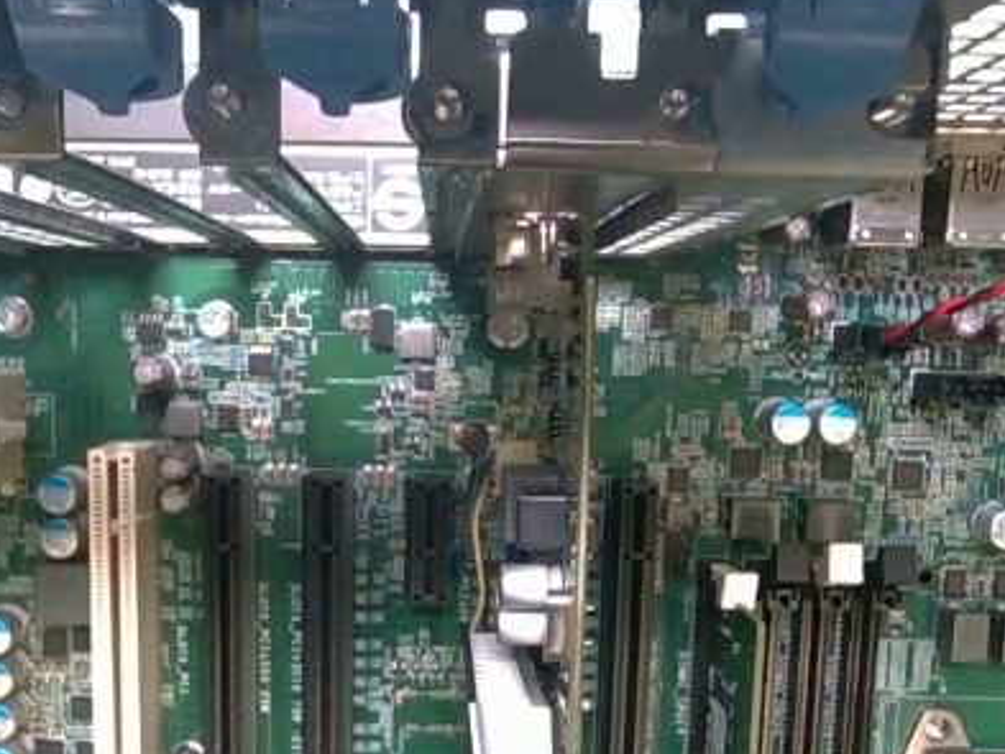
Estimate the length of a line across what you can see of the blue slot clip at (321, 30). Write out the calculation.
Actual size ≈ 1.2 cm
Opposite edges: (262, 34), (405, 25)
Apparent size = √((405 − 262)² + (34 − 25)²) = 143 px
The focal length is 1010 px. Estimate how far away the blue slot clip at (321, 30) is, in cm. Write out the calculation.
Distance = focal length × actual size ÷ apparent size = 1010 × 1.2 ÷ 143 = 8.5 cm
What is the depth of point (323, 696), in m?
0.210
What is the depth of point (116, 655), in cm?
19.9
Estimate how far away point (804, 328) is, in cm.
20.1
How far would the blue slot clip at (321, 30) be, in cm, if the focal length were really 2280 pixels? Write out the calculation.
Distance = focal length × actual size ÷ apparent size = 2280 × 1.2 ÷ 143 = 19.1 cm
